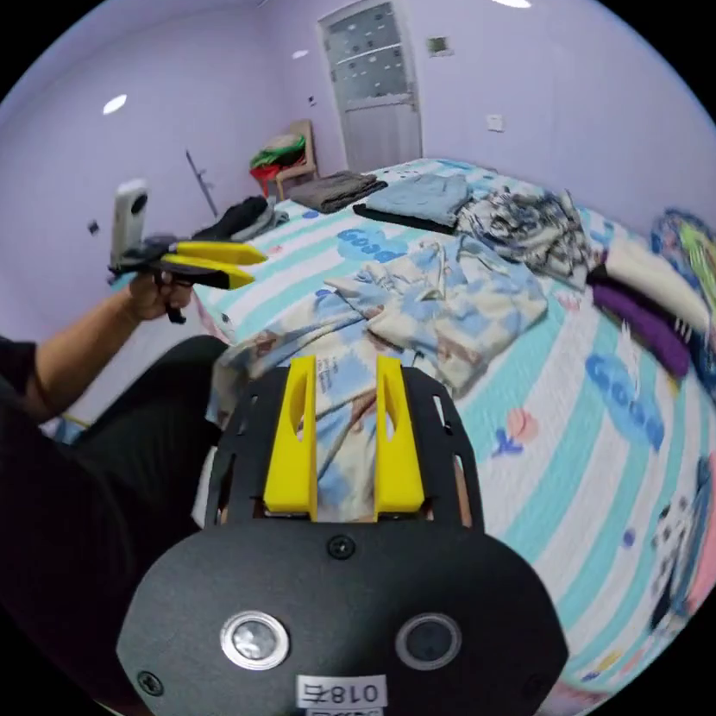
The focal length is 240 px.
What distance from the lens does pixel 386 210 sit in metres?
0.668

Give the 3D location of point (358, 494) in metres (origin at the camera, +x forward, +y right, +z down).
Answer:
(0.258, 0.002, 0.159)

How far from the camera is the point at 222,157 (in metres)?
1.603

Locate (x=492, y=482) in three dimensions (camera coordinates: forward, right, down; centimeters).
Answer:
(23.7, 15.7, 14.2)

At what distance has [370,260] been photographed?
1.777 ft

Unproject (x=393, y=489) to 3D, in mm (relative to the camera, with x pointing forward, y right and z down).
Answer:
(63, 10, 37)

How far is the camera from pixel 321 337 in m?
0.399

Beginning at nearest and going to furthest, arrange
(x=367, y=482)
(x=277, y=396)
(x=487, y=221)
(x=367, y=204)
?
(x=277, y=396), (x=367, y=482), (x=487, y=221), (x=367, y=204)

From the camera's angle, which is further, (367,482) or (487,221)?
(487,221)

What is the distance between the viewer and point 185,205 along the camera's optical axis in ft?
5.497

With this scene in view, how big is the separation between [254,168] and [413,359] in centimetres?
258.2

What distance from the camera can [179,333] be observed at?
1358 millimetres

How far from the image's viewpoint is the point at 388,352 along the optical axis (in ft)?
1.192

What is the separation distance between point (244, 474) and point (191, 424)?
38.2cm

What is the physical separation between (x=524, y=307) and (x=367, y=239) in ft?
1.394

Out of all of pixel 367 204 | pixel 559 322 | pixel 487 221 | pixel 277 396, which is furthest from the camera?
pixel 367 204

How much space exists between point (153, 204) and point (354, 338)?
2503 millimetres

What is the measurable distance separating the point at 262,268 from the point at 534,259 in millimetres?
653

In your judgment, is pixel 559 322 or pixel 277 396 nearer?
pixel 277 396

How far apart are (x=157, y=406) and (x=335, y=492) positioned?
1.054ft

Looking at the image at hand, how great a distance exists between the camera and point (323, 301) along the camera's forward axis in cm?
44.8

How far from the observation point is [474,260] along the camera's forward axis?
1.710ft

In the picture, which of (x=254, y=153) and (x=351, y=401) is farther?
(x=254, y=153)
